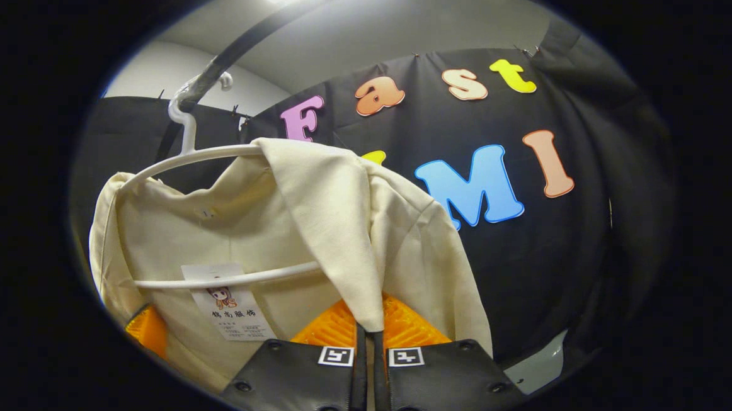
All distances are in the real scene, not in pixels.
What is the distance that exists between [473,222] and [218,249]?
0.69 metres

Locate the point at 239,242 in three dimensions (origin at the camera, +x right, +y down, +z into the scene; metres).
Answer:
(-0.099, 0.033, 0.133)

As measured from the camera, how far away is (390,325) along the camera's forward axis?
9.1cm

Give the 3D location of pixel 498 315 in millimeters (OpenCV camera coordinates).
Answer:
(523, 497, 562)

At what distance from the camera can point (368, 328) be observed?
8.7 centimetres

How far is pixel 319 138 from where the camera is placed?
84.4 centimetres

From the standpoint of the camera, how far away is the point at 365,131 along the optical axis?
0.77m

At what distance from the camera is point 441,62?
2.196 ft

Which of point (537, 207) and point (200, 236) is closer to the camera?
point (200, 236)

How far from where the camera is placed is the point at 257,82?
63.54 inches

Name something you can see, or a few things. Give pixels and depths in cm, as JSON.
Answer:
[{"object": "paper tag", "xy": [222, 301], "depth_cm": 10.8}]

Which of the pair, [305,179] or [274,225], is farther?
[274,225]

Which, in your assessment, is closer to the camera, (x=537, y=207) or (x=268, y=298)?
(x=268, y=298)

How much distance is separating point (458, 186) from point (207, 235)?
0.69 meters

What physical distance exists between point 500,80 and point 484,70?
92 mm

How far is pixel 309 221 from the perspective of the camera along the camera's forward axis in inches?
4.29

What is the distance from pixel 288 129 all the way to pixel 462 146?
2.697 feet

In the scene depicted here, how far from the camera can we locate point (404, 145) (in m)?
0.71
